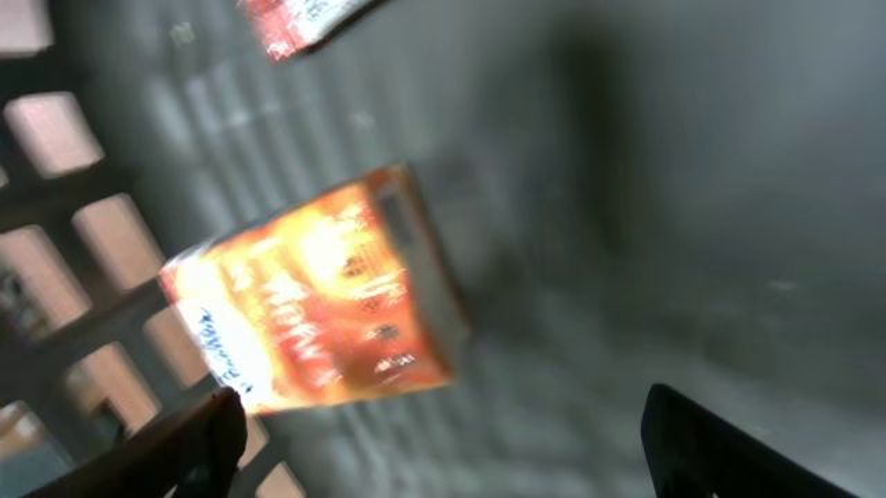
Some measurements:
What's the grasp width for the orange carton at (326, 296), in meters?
0.051 meters

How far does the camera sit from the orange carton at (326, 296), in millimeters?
108 millimeters

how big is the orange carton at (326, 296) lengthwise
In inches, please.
3.0 inches

